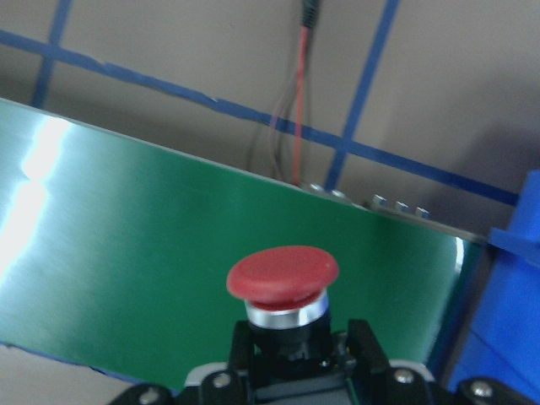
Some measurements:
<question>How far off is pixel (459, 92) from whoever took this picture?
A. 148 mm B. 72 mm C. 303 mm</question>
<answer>C</answer>
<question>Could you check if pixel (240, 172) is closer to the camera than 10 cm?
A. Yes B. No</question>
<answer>B</answer>
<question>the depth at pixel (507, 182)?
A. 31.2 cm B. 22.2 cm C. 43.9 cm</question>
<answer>A</answer>
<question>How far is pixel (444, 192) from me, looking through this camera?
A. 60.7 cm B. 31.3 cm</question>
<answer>B</answer>
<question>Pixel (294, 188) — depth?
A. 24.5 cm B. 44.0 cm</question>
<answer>A</answer>
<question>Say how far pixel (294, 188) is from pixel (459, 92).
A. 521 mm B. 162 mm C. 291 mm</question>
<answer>B</answer>
